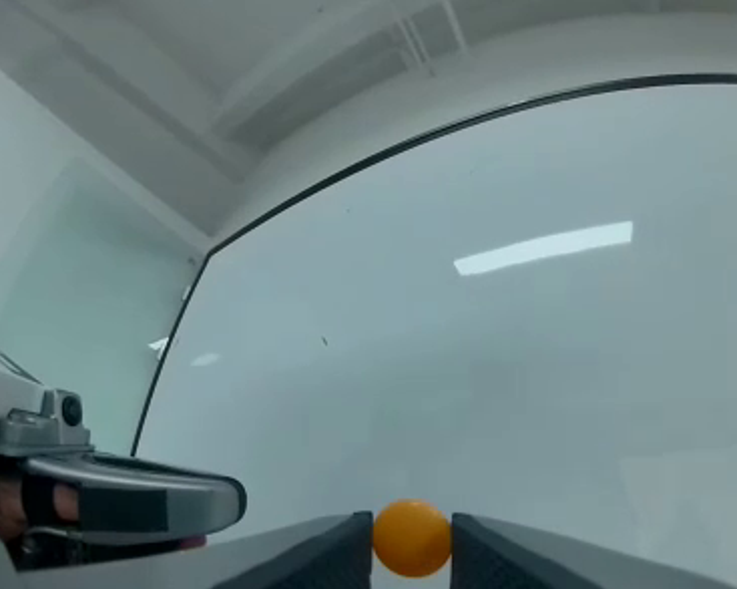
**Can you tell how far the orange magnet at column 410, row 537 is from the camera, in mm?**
81

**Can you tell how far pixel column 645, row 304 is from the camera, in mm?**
127

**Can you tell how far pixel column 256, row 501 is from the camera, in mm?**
202

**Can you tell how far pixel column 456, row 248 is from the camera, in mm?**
225

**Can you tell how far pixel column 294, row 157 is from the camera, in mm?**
1723

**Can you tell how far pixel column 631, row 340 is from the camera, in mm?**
123

